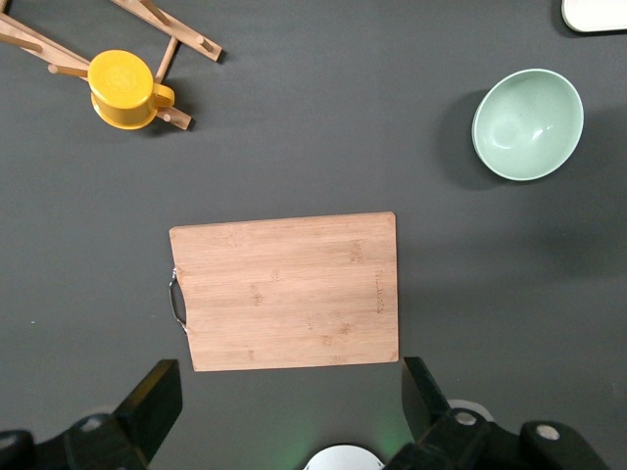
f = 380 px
Input: I need the width of the cutting board near column 286, row 293.
Output: roughly 32.3 cm
Input: between the yellow cup near column 127, row 98 and the cutting board near column 286, row 293 which is further from camera
Output: The more distant is the cutting board.
Input: Compute the depth of the pale green bowl near column 527, row 122 in camera coordinates.
Output: Its depth is about 50.7 cm.
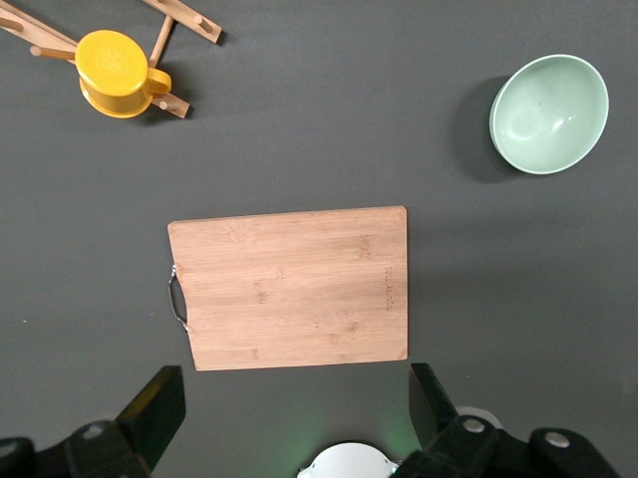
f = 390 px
Input: between the yellow cup near column 118, row 82 and the pale green bowl near column 548, row 117 which is further from camera
Output: The more distant is the pale green bowl.
Input: Compute the depth of the cutting board near column 295, row 289 in camera coordinates.
Output: Its depth is about 55.9 cm.
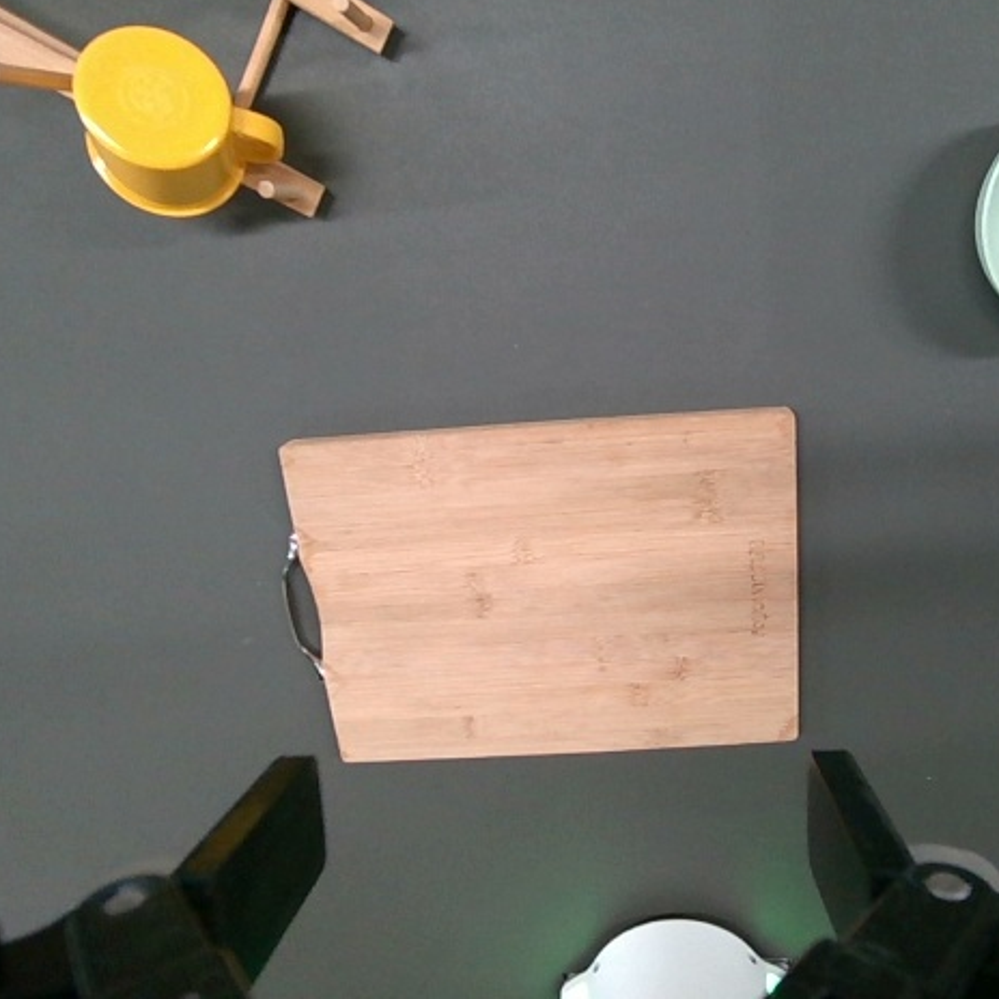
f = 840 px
Input: between the cutting board near column 550, row 588 and the yellow cup near column 171, row 143 which is further from camera
Output: The more distant is the cutting board.
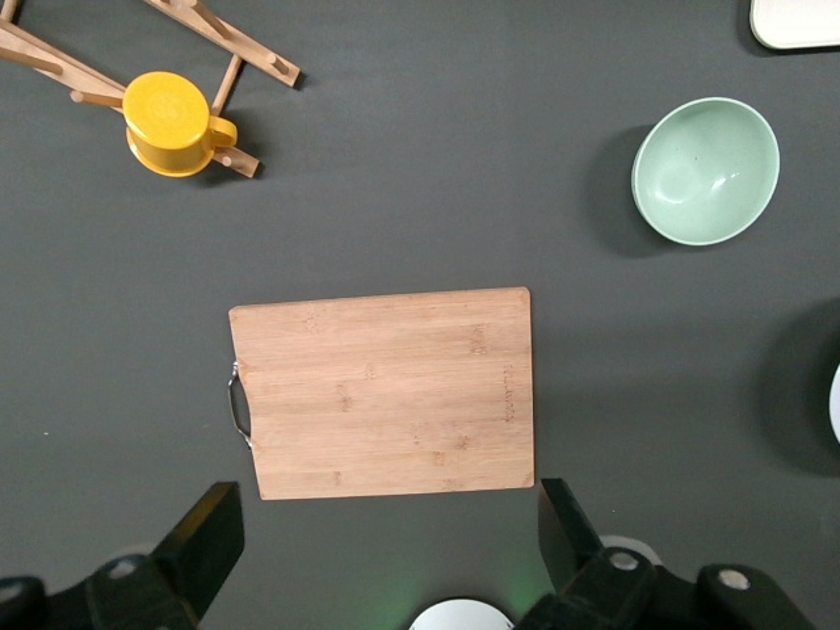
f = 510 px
Input: between the pale green bowl near column 706, row 163 and the yellow cup near column 173, row 134 which is further from camera
Output: The more distant is the pale green bowl.
